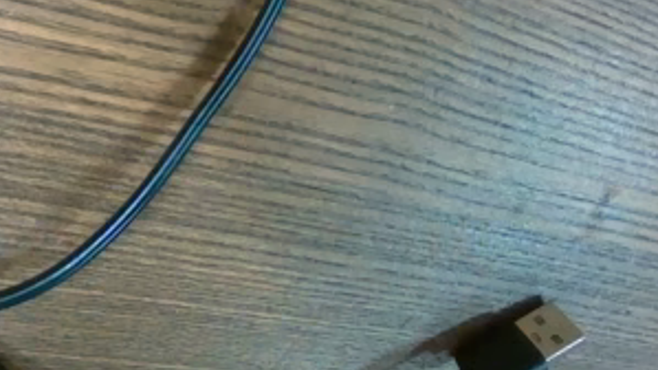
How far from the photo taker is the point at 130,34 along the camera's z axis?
12.5cm

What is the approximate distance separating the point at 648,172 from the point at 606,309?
3.7cm

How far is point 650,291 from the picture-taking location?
0.197m

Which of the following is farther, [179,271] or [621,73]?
[621,73]

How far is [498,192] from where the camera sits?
0.167 m

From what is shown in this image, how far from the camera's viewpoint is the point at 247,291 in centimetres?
15.0

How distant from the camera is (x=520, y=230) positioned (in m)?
0.173

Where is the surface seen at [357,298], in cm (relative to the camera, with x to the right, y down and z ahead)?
(0.6, 2.5, 16.1)

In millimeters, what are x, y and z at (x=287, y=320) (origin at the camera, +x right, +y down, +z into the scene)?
(-9, 30, 156)

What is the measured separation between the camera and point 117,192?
0.132 meters

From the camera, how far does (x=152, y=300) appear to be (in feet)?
0.467

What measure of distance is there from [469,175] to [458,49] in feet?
0.093

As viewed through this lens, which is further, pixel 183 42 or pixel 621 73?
pixel 621 73

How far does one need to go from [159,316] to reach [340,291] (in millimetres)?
40

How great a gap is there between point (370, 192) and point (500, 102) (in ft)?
0.114

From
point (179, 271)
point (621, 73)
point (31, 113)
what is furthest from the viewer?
point (621, 73)

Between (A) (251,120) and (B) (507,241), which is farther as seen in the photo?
(B) (507,241)

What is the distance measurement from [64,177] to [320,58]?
54 mm

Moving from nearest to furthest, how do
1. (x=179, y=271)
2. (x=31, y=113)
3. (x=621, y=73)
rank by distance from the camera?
(x=31, y=113) < (x=179, y=271) < (x=621, y=73)

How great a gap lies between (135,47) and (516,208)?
0.094 meters

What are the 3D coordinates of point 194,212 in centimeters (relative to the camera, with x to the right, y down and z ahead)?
(-2.7, 0.5, 14.0)

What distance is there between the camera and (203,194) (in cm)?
13.9

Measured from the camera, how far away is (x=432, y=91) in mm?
153
